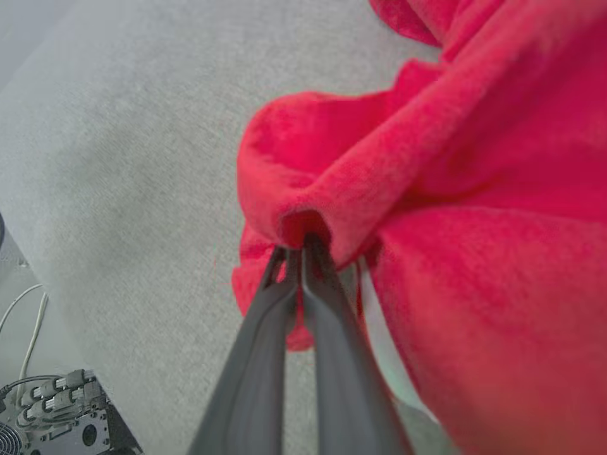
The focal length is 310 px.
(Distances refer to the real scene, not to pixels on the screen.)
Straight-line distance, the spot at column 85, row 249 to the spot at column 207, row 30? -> Roughly 19.1 cm in a straight line.
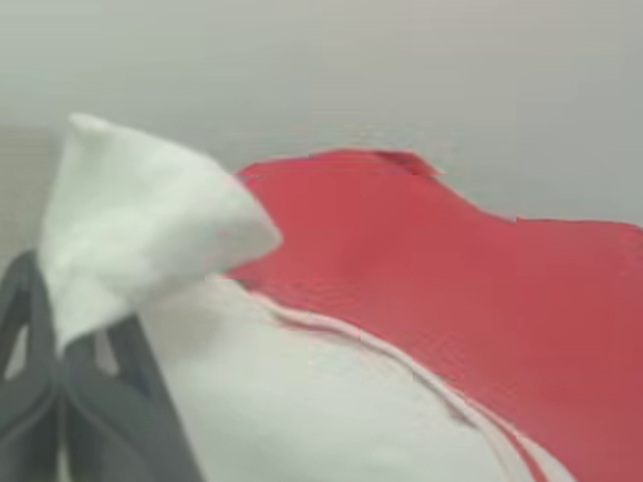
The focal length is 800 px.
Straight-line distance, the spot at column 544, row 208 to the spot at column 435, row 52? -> Roughly 17.2 cm in a straight line.
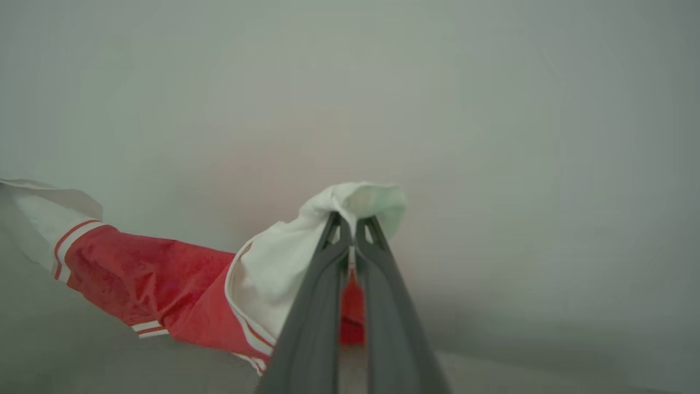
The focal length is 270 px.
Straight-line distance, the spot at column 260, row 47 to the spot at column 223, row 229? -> Roughly 28.1 cm in a straight line.
